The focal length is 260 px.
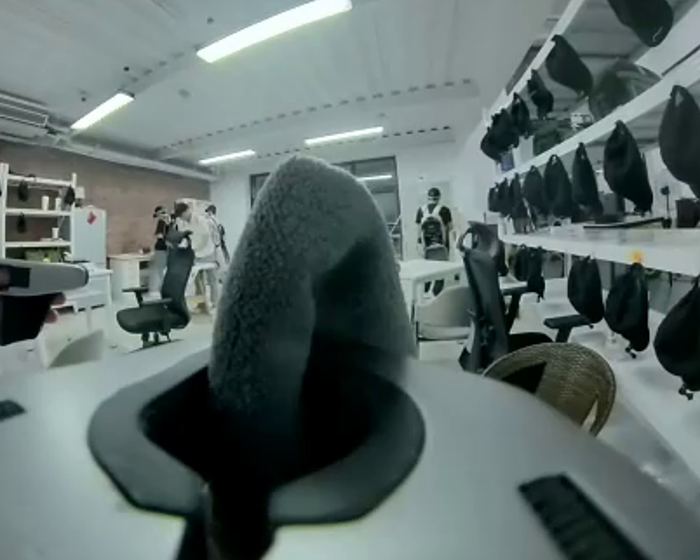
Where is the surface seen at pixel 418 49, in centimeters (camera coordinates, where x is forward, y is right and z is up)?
(208.3, 87.7, 221.6)

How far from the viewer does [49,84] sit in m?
1.045

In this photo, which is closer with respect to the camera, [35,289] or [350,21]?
[35,289]

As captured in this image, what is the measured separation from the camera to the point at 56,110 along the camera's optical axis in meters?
1.506

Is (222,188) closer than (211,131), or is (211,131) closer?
(211,131)

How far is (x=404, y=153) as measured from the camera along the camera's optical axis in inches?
178.19

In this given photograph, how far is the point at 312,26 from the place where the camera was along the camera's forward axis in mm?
1561

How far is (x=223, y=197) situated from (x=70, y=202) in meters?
3.137

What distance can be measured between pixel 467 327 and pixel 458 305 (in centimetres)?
19.9

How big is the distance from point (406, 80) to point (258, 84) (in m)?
1.833

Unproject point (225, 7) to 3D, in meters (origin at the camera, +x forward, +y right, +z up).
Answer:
(1.106, -0.787, 1.989)

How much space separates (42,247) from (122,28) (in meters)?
2.982

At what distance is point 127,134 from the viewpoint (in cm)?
282.3

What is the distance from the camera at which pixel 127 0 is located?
2.246 ft

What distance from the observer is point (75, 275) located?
6.49 inches

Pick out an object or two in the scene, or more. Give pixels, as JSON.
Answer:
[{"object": "cloth", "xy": [295, 275]}]

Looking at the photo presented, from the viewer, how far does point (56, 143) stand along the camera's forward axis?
183.0 centimetres

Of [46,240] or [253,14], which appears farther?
[46,240]
